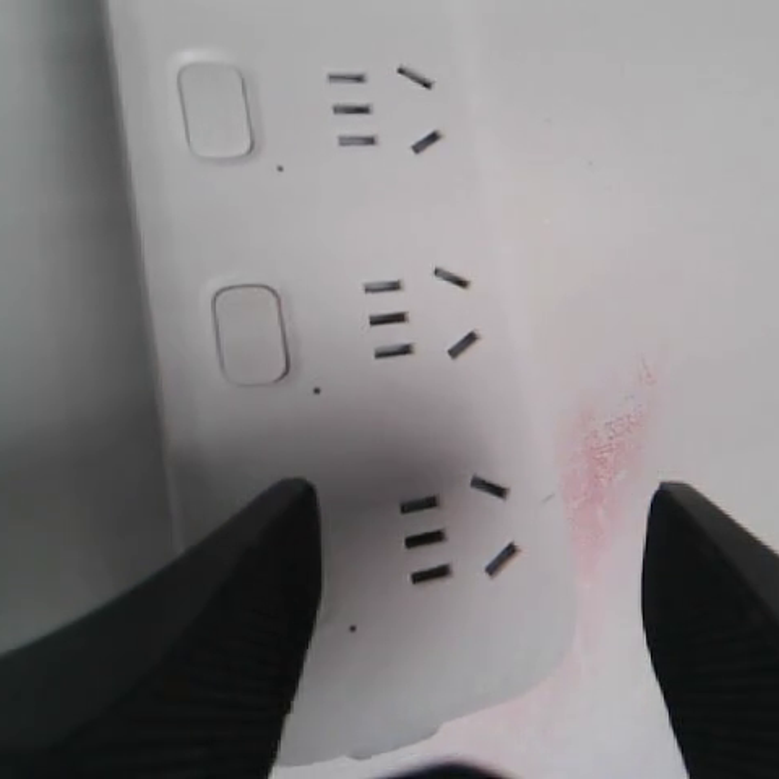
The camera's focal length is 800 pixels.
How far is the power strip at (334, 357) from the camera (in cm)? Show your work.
Real size: about 6.7 cm
Edges: (163, 395), (508, 319)
Size in pixels = sqrt((508 - 163)^2 + (395 - 319)^2) = 353 px
Depth = focal length * real size / size in pixels = 800 * 6.7 / 353 = 15.2 cm
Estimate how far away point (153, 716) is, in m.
0.06
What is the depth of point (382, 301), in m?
0.15
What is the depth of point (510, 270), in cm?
19.6
